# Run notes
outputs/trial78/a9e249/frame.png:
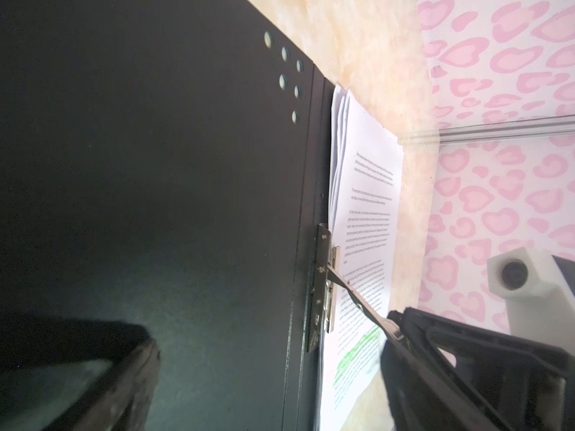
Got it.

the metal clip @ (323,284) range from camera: 19.4 cm
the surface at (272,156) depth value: 14.1 cm
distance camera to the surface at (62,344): 6.9 cm
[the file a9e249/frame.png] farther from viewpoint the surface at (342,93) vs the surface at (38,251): The surface at (342,93)
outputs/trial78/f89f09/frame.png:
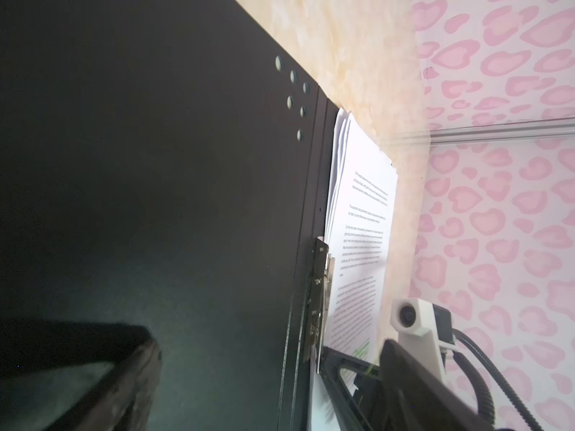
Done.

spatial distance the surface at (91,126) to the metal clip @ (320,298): 18.0 cm
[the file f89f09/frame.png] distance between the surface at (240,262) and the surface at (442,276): 76.9 cm
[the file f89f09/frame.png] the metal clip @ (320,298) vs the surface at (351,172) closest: The metal clip @ (320,298)
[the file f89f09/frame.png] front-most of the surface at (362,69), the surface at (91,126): The surface at (91,126)
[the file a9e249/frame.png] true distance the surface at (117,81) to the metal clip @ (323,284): 17.3 cm
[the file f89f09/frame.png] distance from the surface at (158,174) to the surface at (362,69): 24.1 cm
